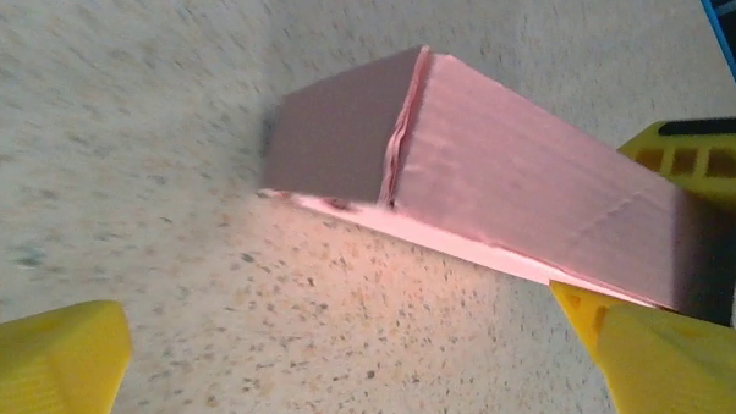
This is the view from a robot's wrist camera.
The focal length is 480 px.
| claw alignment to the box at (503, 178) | 3.5 cm to the right, 1.3 cm up |
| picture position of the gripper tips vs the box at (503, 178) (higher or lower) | lower |
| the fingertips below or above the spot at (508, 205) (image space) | below |
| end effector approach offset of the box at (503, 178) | 3.6 cm |
